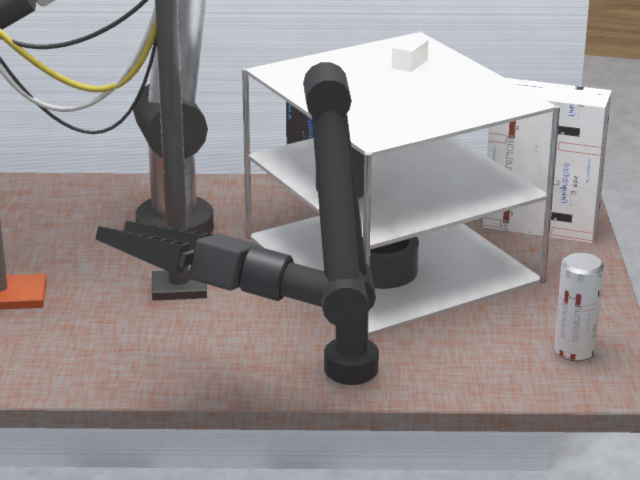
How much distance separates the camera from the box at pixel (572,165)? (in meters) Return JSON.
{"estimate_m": 2.20}
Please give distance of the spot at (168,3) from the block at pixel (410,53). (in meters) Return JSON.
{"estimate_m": 0.37}
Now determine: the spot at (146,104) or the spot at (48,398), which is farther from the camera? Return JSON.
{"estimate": "spot at (146,104)"}
